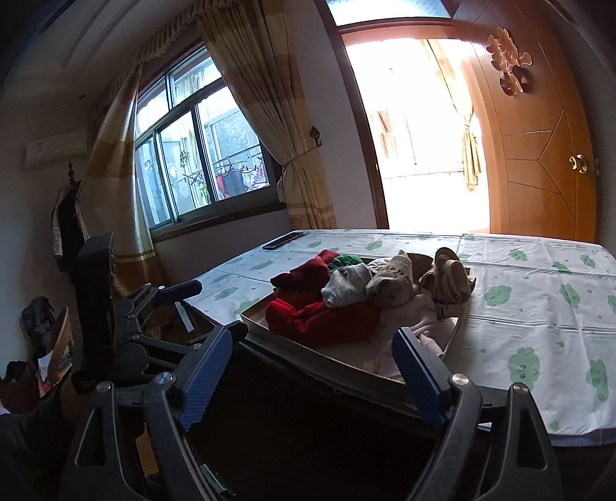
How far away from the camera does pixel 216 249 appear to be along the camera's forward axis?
5.209ft

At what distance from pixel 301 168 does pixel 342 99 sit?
0.452 m

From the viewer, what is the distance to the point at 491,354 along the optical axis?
20.1cm

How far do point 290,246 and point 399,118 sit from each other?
200.5 centimetres

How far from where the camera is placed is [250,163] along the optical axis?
4.583 ft

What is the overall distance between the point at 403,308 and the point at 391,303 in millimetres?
15

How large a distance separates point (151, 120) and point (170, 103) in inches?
12.20

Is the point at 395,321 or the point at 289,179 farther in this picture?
the point at 289,179

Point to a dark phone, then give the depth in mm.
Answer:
(283, 241), 849 mm

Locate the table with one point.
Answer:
(539,308)

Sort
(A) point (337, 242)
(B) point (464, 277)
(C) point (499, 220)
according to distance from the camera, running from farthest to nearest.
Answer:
(C) point (499, 220) → (A) point (337, 242) → (B) point (464, 277)

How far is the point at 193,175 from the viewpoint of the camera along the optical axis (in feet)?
5.086

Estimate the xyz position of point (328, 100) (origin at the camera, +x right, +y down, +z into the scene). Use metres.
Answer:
(0.084, -0.878, 1.038)

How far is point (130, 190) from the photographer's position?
54.43 inches

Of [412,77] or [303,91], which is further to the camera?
[412,77]

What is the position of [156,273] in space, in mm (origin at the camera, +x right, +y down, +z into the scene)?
(-1328, 58, 1709)

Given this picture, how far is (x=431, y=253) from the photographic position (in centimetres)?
49.6

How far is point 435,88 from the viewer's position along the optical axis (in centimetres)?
161.1

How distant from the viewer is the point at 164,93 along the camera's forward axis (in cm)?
130.5

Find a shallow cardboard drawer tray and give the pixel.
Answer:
(347,364)
